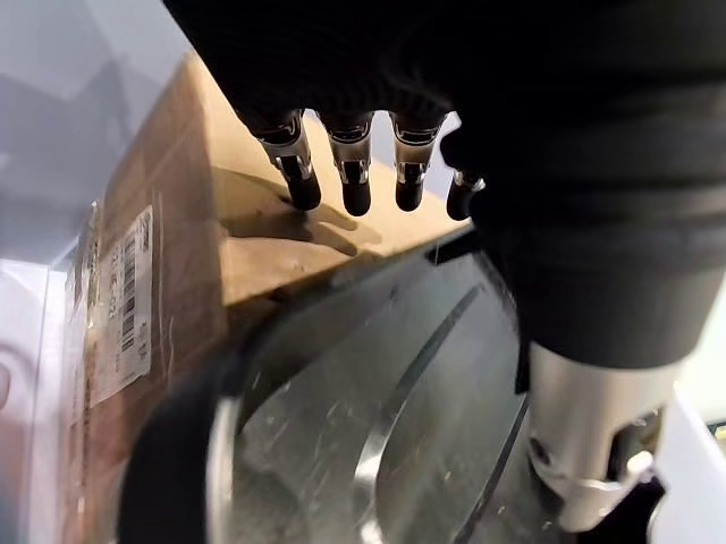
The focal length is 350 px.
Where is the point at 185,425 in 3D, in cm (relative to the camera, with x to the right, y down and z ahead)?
(-4.1, 2.9, 7.9)

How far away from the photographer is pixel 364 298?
160 millimetres

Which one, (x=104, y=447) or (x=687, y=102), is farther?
(x=104, y=447)

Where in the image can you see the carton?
(251,227)

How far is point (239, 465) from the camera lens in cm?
11.3

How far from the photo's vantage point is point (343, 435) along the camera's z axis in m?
0.145

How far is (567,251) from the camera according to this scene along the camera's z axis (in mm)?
55

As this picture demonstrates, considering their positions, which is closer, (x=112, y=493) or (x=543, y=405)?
(x=543, y=405)

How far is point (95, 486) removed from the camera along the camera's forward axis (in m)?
0.142

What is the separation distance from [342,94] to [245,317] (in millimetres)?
68

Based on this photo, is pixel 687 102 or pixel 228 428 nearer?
pixel 687 102

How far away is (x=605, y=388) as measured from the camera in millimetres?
65

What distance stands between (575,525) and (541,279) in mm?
70

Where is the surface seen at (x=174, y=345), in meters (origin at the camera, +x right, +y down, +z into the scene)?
(-0.067, 0.018, 0.121)

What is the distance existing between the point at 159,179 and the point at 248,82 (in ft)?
0.348

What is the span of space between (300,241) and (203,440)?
8.6 centimetres

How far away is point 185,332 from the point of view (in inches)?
4.66

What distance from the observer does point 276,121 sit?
104 mm
